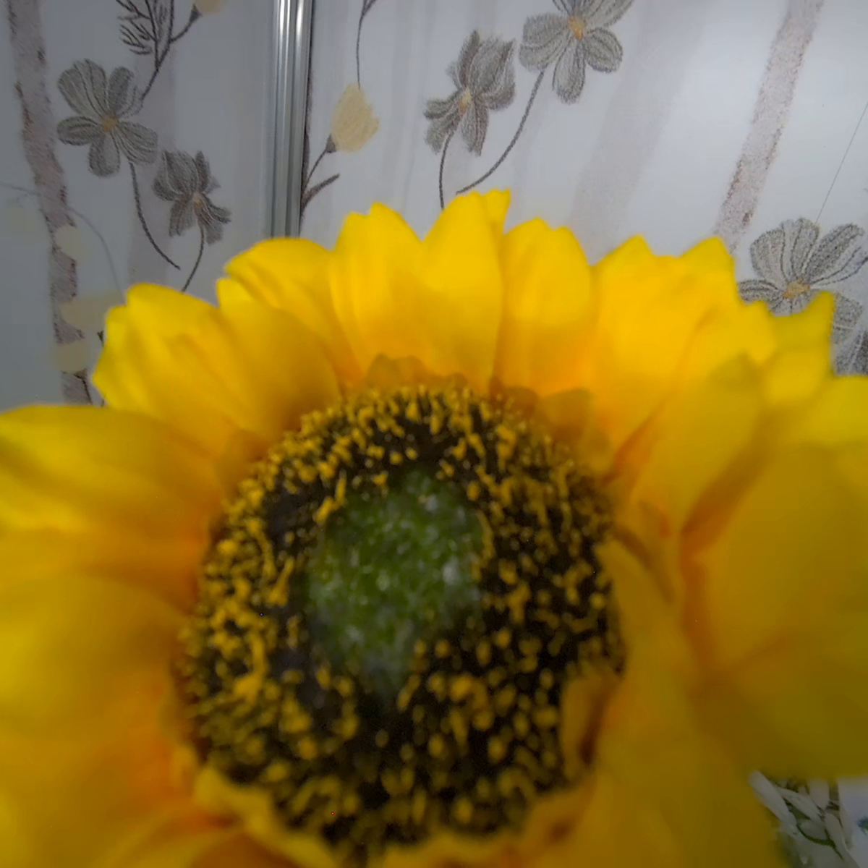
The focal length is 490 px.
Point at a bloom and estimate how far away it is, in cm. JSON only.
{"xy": [103, 98], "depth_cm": 49.7}
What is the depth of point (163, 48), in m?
0.520
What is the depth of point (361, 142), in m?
0.610
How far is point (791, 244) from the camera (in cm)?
39.7
